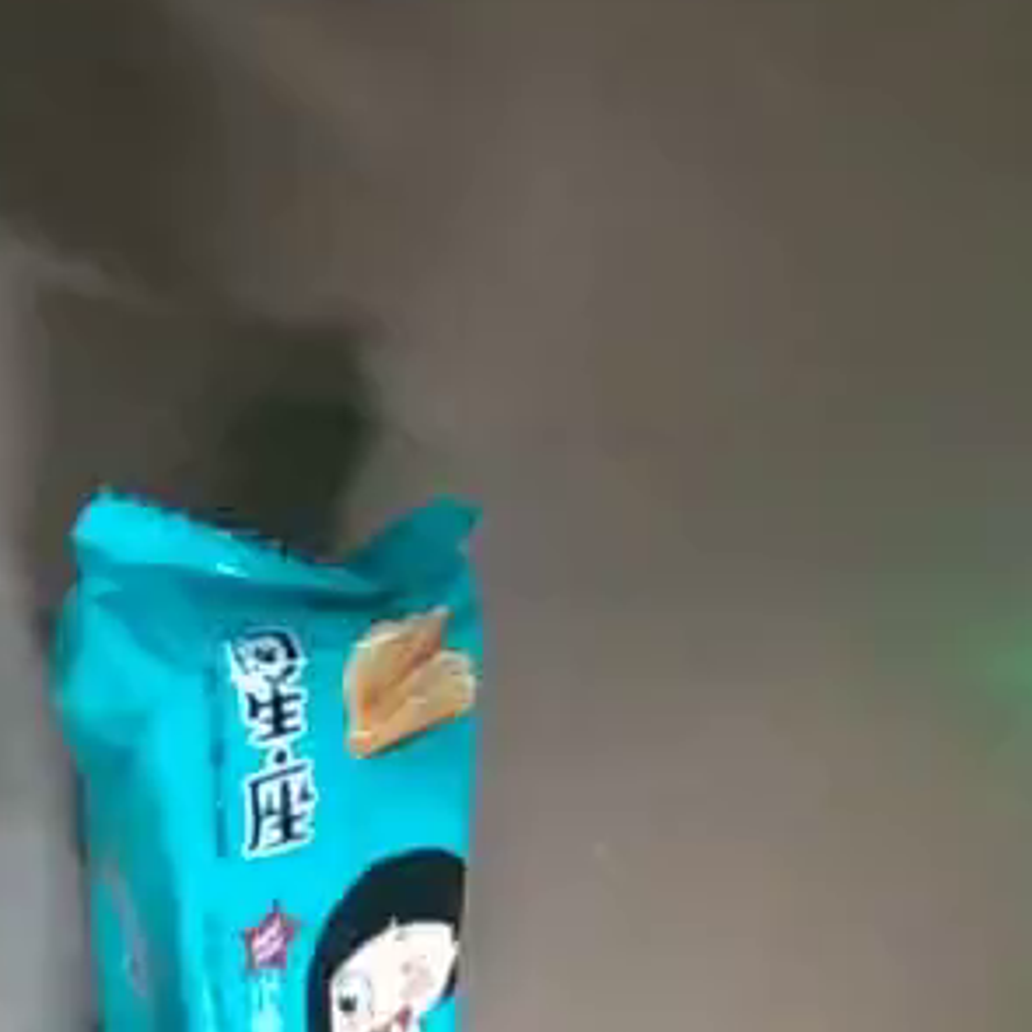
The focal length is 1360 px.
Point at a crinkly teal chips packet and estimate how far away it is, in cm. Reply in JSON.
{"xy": [267, 708], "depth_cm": 15.3}
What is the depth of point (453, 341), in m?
0.200
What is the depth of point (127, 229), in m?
0.167
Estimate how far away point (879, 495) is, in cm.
26.9
